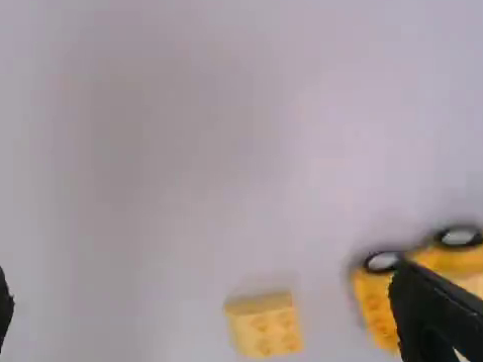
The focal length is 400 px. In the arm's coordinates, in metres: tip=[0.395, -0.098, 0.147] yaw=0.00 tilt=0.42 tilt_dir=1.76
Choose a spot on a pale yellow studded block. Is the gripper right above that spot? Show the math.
Pale yellow studded block: at (264, 323)
Where the gripper would land: (222, 181)
Gap right in the picture ≈ 0.027 m
Gap up in the picture ≈ -0.093 m
Picture right, in the arm's axes = (cos(yaw), sin(yaw)) = (cos(0.00), sin(0.00)) = (1.000, 0.000)
Picture up, in the arm's axes = (-sin(yaw), cos(yaw)) = (0.000, 1.000)
Move = gap right × picture right + gap up × picture up = 0.027 × (1.000, 0.000) + (-0.093) × (0.000, 1.000) = (0.027, -0.093) m
Goal = tip + move = (0.395, -0.098) + (0.027, -0.093) = (0.422, -0.191) m
Distance to move = √(0.027² + (-0.093)²) = 0.097 m
Lined up (within 0.02 m)? 0.097 ≥ 0.02, so no
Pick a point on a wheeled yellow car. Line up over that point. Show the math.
Wheeled yellow car: at (472, 257)
Where the gripper would land: (222, 181)
Gap right in the picture ≈ 0.152 m
Gap up in the picture ≈ -0.043 m
Picture right, in the arm's axes = (cos(yaw), sin(yaw)) = (cos(0.00), sin(0.00)) = (1.000, 0.000)
Picture up, in the arm's axes = (-sin(yaw), cos(yaw)) = (0.000, 1.000)
Move = gap right × picture right + gap up × picture up = 0.152 × (1.000, 0.000) + (-0.043) × (0.000, 1.000) = (0.152, -0.043) m
Goal = tip + move = (0.395, -0.098) + (0.152, -0.043) = (0.547, -0.141) m
Distance to move = √(0.152² + (-0.043)²) = 0.158 m
Lined up before moving (within 0.02 m)? 0.158 ≥ 0.02, so no
